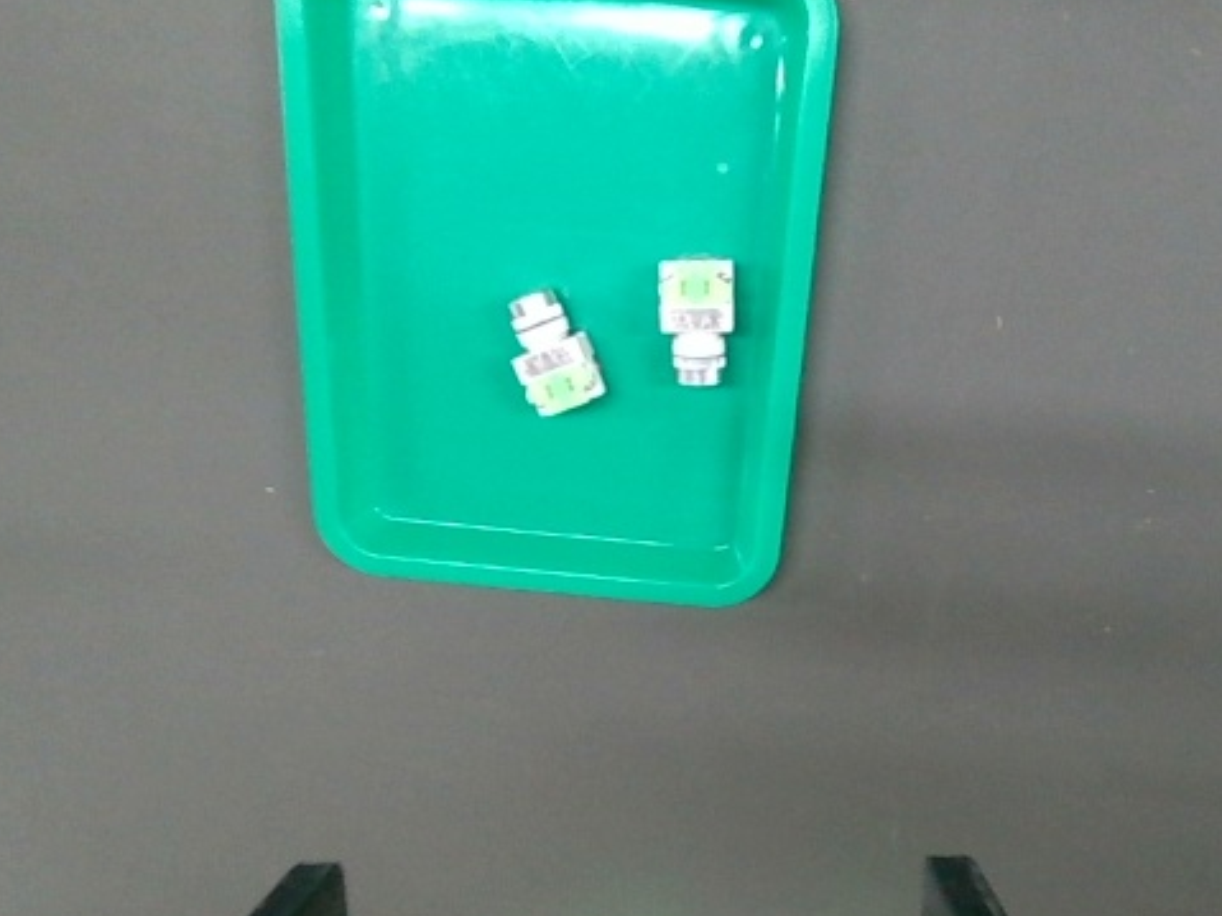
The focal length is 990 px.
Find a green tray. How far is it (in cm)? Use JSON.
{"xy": [549, 108], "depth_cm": 49.6}
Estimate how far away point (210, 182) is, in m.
0.520
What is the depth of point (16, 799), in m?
0.682
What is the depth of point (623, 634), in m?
0.605
